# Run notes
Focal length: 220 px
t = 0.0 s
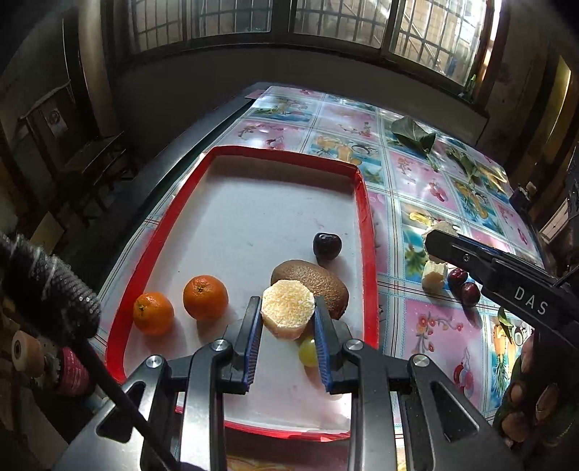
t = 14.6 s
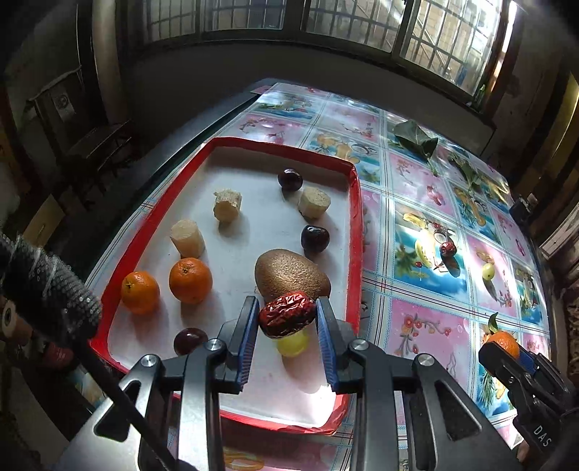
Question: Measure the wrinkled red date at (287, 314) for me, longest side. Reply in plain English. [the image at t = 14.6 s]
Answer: I make the wrinkled red date at (287, 314) about 3.1 centimeters.

